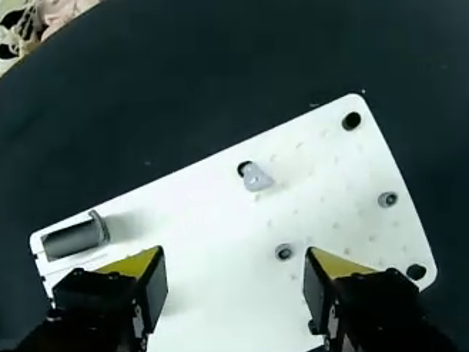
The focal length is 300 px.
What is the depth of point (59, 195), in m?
0.223
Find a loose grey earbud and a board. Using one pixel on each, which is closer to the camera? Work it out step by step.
Loose grey earbud: pixel (257, 176), depth ≈ 17.0 cm
Board: pixel (201, 278), depth ≈ 19.2 cm
Compare the depths: 17.0 < 19.2
Closer to the camera: loose grey earbud
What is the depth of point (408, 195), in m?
0.190
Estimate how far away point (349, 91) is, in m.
0.218
